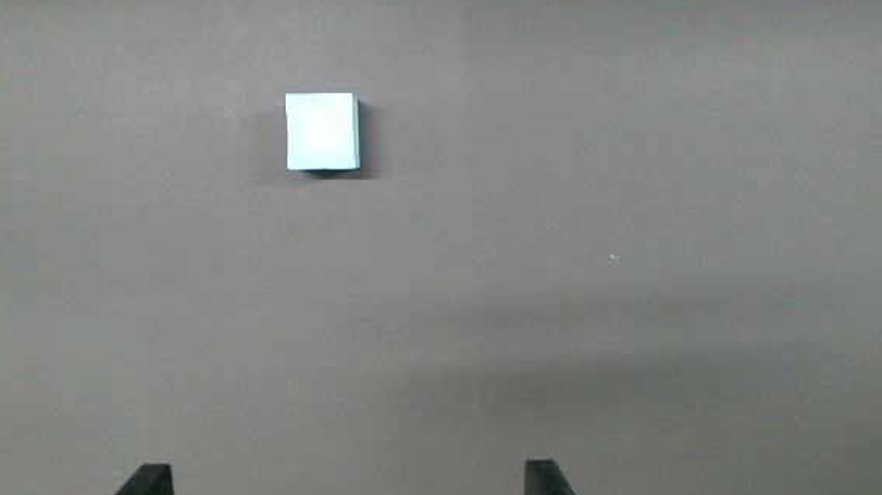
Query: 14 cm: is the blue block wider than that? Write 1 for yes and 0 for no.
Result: 0
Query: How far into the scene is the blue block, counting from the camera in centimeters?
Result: 50.7 cm
